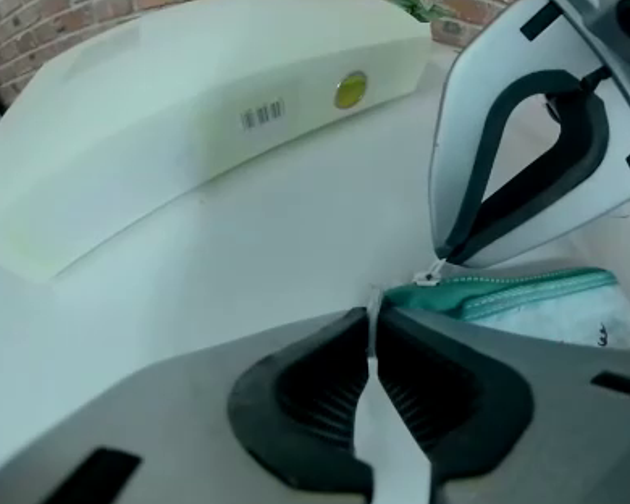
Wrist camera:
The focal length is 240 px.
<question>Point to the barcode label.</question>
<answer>262,113</answer>
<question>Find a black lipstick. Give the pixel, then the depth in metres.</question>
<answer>no black lipstick visible</answer>
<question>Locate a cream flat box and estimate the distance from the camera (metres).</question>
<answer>154,160, 0.111 m</answer>
